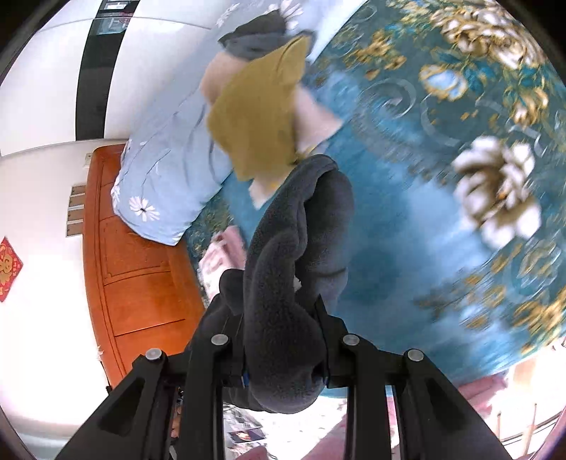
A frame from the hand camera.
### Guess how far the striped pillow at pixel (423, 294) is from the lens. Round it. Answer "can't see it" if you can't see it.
can't see it

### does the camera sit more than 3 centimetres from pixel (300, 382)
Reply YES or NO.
YES

